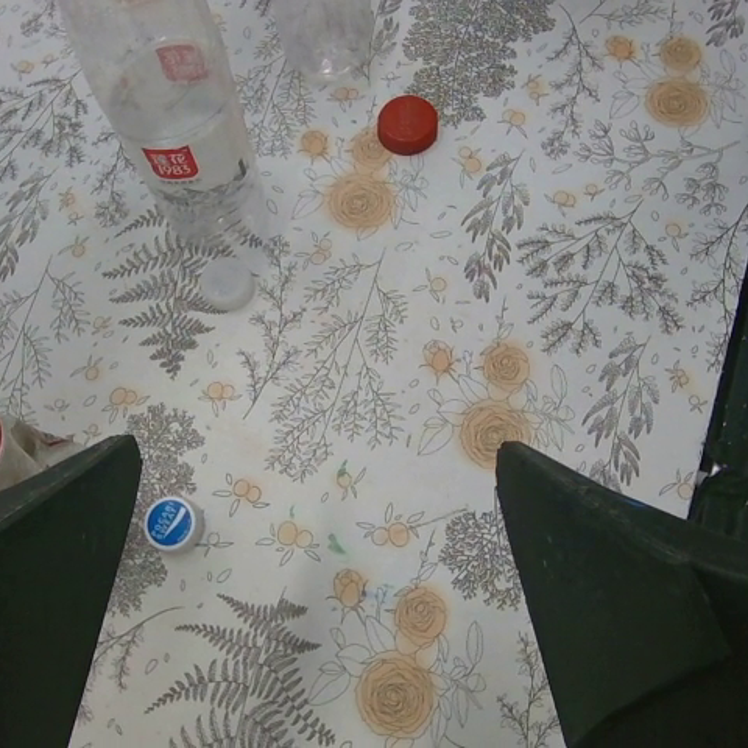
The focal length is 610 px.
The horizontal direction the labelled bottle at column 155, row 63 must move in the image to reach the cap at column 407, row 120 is right.
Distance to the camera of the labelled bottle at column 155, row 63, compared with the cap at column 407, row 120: closer.
